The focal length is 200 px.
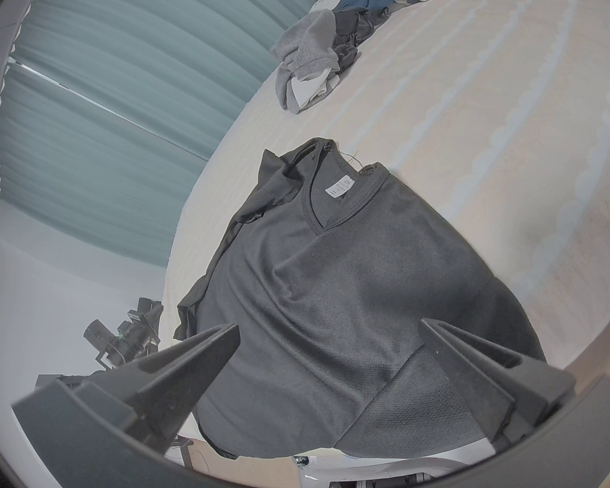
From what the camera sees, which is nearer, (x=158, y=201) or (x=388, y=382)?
(x=388, y=382)

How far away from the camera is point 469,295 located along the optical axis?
9.8 centimetres

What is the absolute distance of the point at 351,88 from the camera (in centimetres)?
26.7

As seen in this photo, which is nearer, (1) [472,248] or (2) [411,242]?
(1) [472,248]

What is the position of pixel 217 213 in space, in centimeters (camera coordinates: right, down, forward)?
(-26.3, -8.6, 56.3)

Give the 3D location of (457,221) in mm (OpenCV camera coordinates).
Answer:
(112, -15, 121)

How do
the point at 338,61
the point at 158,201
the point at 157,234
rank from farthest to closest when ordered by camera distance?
1. the point at 157,234
2. the point at 158,201
3. the point at 338,61

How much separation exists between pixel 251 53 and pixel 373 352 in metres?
1.71

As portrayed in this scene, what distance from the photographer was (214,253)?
47.6cm

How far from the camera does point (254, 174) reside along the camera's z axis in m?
0.43

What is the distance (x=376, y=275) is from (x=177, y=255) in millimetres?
1052

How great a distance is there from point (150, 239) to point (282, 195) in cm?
241.1

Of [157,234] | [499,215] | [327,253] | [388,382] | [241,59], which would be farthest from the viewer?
[157,234]

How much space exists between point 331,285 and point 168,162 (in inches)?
73.53

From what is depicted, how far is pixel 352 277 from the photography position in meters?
0.17

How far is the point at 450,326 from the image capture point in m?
0.07

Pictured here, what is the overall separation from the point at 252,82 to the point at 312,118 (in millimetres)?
1327

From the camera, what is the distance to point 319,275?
201 millimetres

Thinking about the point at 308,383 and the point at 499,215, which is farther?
the point at 308,383

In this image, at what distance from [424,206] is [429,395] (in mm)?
138

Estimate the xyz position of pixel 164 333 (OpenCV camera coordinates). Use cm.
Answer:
(-61.5, 39.4, 73.3)

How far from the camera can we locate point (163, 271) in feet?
7.64

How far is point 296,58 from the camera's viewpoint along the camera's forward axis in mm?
279
